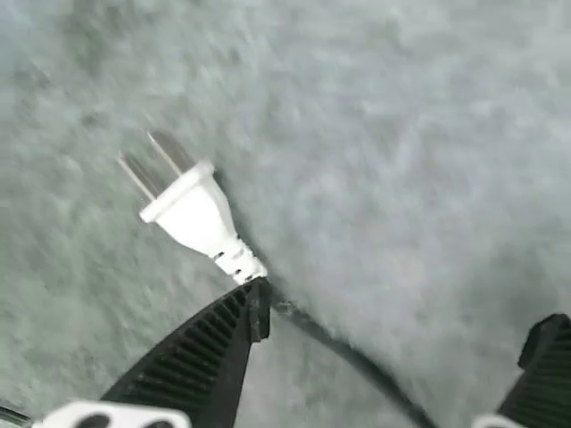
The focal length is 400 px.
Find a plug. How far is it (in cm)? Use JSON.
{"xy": [191, 209], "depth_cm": 11.8}
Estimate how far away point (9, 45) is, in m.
0.118
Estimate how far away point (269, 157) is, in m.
0.117
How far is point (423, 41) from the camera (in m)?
0.100
